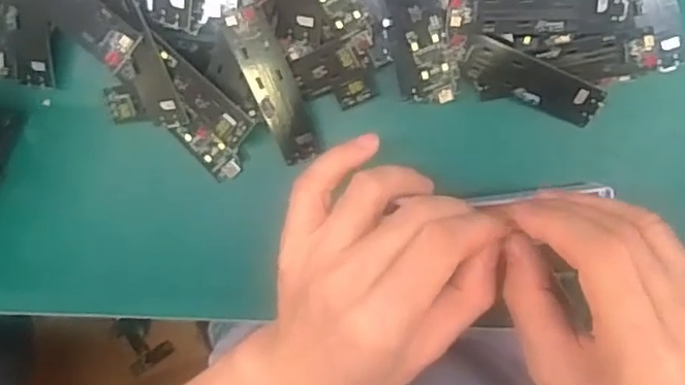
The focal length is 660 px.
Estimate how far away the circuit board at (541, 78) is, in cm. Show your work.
Edges: (465, 54), (594, 115)
Physical size ≈ 7.6 cm
Size in pixels = sqrt((594 - 465)^2 + (115 - 54)^2) = 143 px
Depth = focal length * physical size / size in pixels = 660 * 7.6 / 143 = 35.1 cm
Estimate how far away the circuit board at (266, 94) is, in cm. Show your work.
Edges: (237, 10), (305, 162)
Physical size ≈ 9.0 cm
Size in pixels = sqrt((305 - 237)^2 + (162 - 10)^2) = 167 px
Depth = focal length * physical size / size in pixels = 660 * 9.0 / 167 = 35.6 cm
